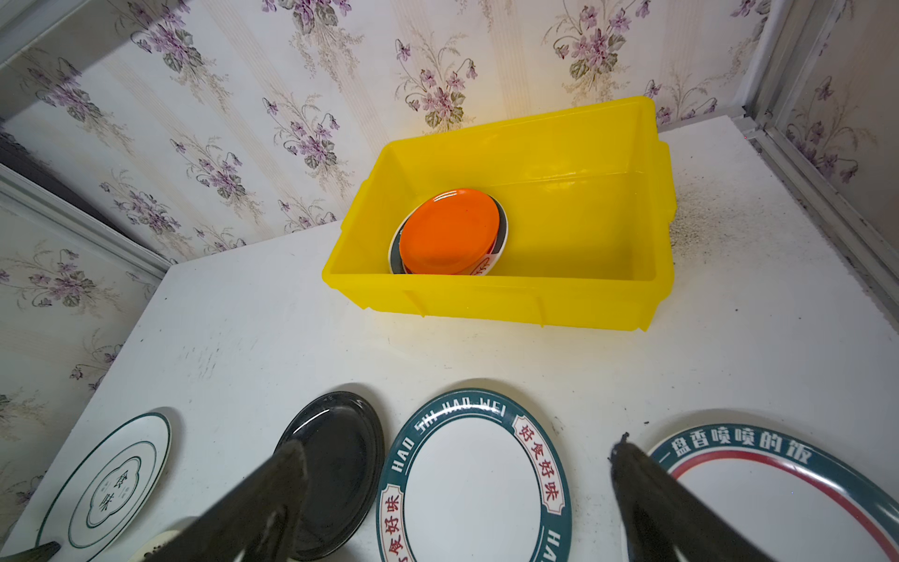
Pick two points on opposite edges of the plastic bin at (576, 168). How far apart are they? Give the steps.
Actual span ≈ 37.2 cm
Edge pixels: (357, 194), (673, 216)
Apparent span = √((673 - 357)² + (216 - 194)²) = 317 px
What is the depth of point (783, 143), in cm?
42.1
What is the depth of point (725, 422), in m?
0.263
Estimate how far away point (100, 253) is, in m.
0.676
